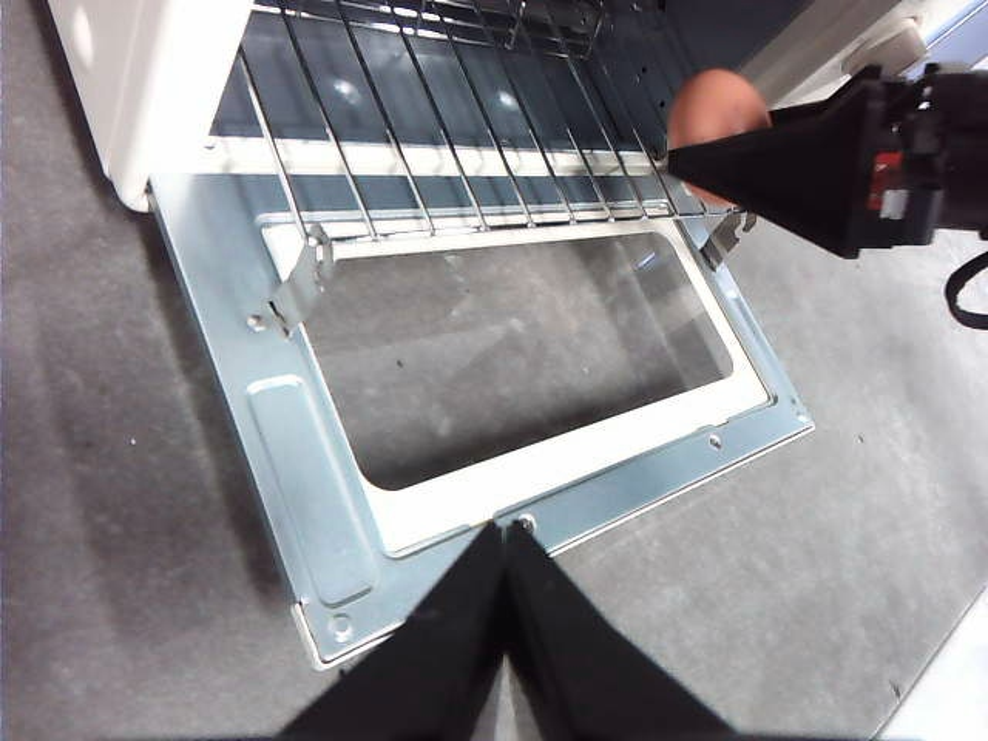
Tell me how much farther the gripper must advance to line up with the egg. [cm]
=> 23.4
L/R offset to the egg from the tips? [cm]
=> 9.3 to the right
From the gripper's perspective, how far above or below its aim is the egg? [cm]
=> 7.0 up
